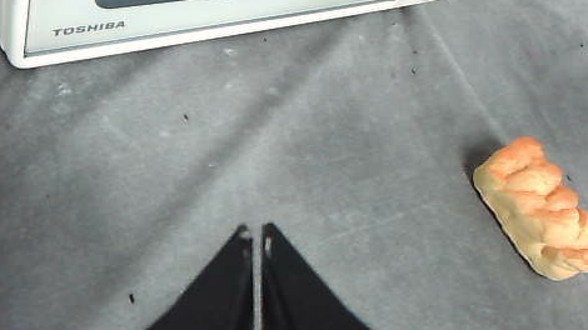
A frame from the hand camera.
The bread is roughly 5.6 centimetres across.
The depth of the bread is 39.5 centimetres.
